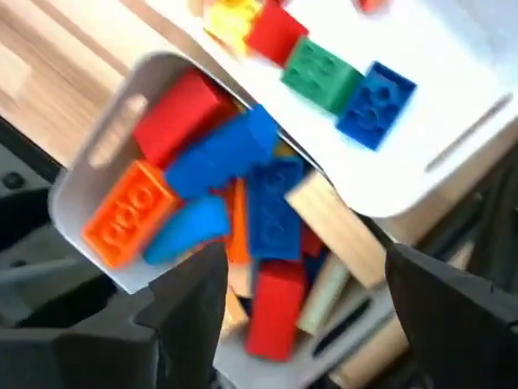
Question: To place the blue brick at 378,101 at the long blue block at 199,223, which direction across the image would it travel, left or right?
Answer: left

Question: Is the orange block at 138,205 narrow enough for the robot's fingers, which open to 2.4 cm? Return a boolean.
Answer: false

Question: Is the width of the blue brick at 378,101 shorter than 2 cm? Return a boolean.
Answer: false

